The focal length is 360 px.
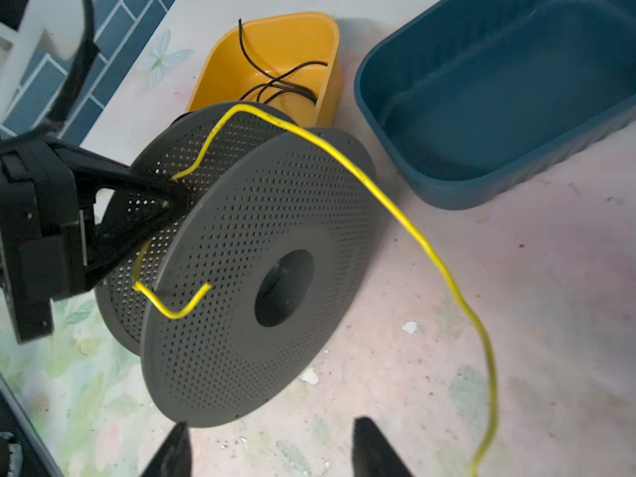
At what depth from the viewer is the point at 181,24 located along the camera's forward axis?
570 mm

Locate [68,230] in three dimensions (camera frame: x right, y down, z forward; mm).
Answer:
(-114, -3, 150)

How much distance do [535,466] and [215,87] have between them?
44.4cm

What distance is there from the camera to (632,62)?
1.100 feet

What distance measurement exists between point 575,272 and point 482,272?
0.060 m

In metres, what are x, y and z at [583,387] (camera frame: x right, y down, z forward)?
(0.177, 0.094, 0.270)

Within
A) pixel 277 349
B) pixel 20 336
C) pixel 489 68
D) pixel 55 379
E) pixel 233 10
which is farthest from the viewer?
pixel 233 10

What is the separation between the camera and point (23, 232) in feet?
0.384

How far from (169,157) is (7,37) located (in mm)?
92

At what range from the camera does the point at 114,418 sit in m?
0.357

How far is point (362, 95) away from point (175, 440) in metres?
0.316

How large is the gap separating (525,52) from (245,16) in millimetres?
372

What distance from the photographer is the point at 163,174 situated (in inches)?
7.94

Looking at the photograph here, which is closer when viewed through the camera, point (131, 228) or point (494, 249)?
point (131, 228)

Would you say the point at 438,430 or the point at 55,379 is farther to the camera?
the point at 55,379

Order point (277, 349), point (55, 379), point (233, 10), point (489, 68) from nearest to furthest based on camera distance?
point (277, 349) → point (489, 68) → point (55, 379) → point (233, 10)

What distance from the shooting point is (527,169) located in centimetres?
27.5

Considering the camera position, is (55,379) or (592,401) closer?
(592,401)

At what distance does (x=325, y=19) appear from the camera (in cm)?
37.0

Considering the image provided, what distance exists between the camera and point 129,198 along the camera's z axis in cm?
19.4

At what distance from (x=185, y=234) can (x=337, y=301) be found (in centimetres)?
16.6

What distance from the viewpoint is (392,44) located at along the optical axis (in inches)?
13.37

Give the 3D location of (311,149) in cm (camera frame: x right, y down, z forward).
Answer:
(-0.4, -4.5, 19.6)
